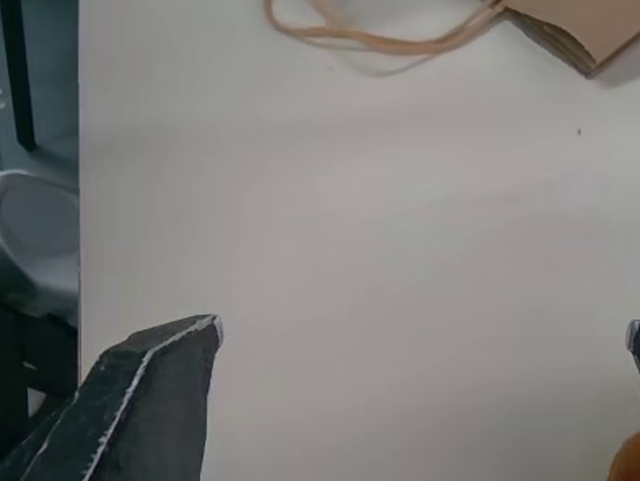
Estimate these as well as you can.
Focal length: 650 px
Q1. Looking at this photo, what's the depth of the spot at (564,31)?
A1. 11.3 inches from the camera.

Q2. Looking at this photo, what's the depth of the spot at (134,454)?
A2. 2.7 inches from the camera.

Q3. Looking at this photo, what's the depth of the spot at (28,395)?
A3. 13.9 inches from the camera.

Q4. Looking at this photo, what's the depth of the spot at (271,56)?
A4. 11.9 inches from the camera.

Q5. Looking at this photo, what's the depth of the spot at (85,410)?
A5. 2.6 inches from the camera.

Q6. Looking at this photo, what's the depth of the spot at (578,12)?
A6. 11.2 inches from the camera.

